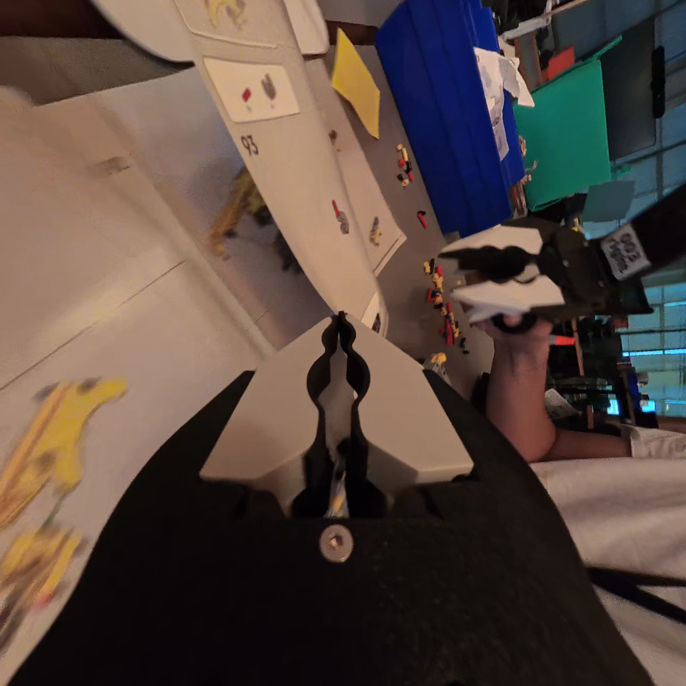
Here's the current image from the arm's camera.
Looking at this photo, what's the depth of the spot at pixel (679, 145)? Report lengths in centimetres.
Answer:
Maybe 464.8 cm.
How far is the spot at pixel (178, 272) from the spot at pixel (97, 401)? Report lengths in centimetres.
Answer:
Around 6.8 cm, point to point.
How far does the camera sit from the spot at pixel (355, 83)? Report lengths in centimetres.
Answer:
The camera is 31.7 cm from the spot at pixel (355, 83).
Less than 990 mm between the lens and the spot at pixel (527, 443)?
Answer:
yes
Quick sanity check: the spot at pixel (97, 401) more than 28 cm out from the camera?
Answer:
no
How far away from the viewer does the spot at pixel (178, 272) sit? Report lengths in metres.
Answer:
Looks like 0.145 m.
